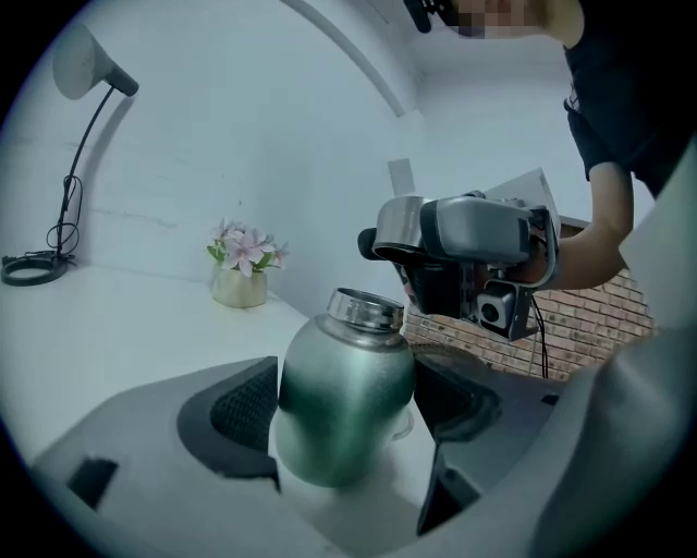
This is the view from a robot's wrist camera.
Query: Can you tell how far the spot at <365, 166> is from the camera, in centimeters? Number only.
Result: 78.8
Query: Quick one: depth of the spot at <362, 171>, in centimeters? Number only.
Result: 78.1
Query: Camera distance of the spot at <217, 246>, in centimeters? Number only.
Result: 26.9
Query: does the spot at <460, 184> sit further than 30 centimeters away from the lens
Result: yes
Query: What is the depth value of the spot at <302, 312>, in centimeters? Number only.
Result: 67.0
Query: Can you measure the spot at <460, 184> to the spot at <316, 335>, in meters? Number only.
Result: 1.202
